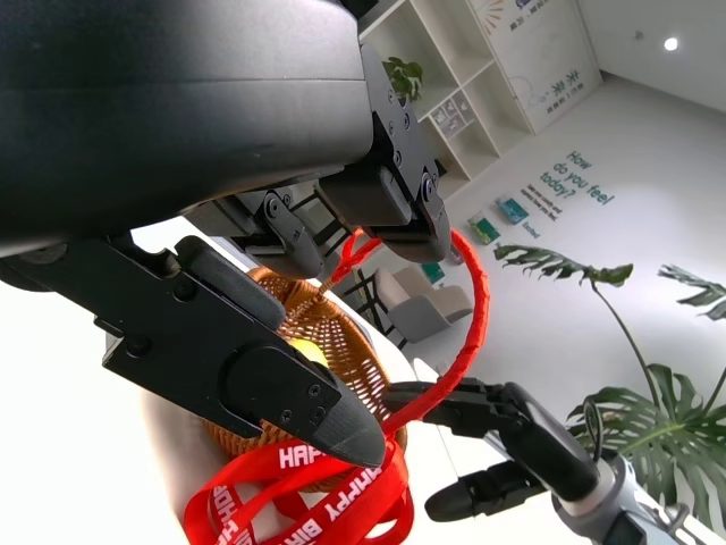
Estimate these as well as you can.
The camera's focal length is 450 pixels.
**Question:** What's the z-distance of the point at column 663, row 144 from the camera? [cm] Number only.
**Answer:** 321.4

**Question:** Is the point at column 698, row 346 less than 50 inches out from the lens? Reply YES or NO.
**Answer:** NO.

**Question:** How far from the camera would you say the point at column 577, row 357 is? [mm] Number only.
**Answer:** 2764

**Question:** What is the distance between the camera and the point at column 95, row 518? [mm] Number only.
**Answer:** 218

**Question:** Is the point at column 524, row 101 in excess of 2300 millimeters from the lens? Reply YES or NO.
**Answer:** YES.

